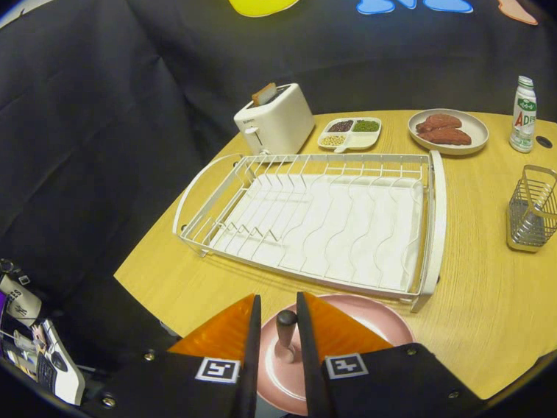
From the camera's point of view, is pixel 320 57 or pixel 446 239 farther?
pixel 320 57

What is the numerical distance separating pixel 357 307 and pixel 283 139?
17.39 inches

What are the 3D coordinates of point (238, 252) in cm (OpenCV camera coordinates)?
(-7.0, 8.7, 41.4)

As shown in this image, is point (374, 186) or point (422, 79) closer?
point (374, 186)

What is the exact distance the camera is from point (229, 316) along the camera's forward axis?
0.378ft

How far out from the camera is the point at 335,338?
0.091 metres

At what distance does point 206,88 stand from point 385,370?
105.4 cm

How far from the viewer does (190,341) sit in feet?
0.286

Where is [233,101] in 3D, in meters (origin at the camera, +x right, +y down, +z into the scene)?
(-0.178, -0.487, 0.853)

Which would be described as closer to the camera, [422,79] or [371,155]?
[371,155]

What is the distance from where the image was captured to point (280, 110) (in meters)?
0.514

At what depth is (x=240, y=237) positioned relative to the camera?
1.458ft

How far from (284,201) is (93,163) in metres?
0.761

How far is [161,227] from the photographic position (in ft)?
1.974

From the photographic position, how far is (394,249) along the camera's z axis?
1.026 ft

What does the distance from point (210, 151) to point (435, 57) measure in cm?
101.7

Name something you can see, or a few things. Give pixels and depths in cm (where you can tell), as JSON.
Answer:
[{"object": "spoon", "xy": [286, 335]}, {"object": "wire basket", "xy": [536, 210]}, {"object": "pink plate", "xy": [380, 321], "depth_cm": 24.3}, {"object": "white dish rack", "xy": [315, 222], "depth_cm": 40.6}, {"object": "small bottle", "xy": [523, 115]}, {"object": "divided snack dish", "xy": [351, 132], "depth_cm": 58.7}]

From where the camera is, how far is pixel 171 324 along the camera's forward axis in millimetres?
333
